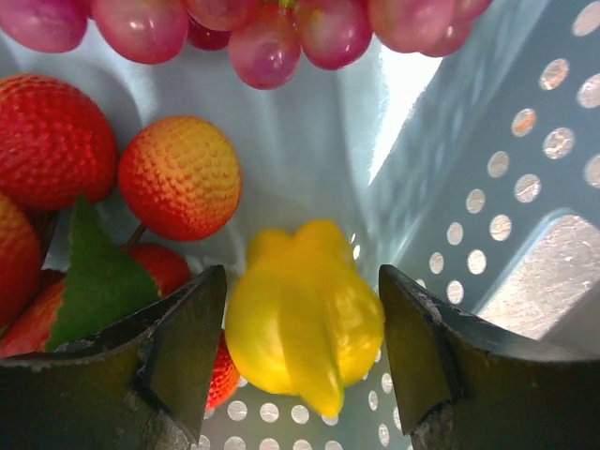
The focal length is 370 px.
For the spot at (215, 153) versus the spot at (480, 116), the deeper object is the spot at (480, 116).
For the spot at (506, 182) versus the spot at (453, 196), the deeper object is the spot at (453, 196).
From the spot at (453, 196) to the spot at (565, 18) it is 0.064 metres.
